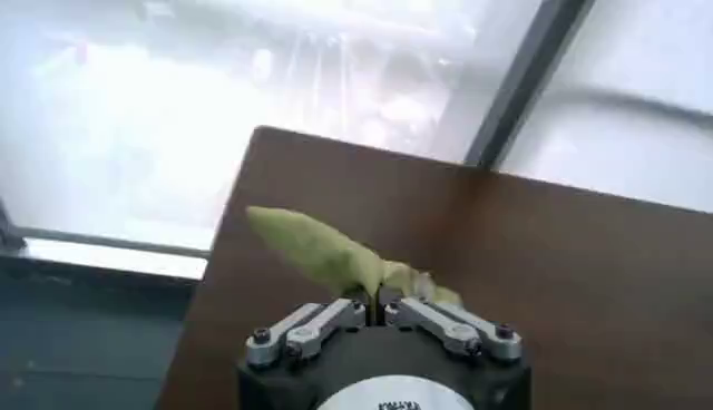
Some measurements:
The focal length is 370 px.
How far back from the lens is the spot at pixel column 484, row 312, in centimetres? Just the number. 45.9
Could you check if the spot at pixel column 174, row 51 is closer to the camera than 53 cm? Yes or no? No
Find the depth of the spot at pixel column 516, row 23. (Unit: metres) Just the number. 0.732
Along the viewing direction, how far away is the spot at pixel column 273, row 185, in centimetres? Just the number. 56.3
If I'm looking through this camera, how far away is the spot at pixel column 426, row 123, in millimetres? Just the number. 869
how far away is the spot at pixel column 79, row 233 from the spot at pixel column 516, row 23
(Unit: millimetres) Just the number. 1282
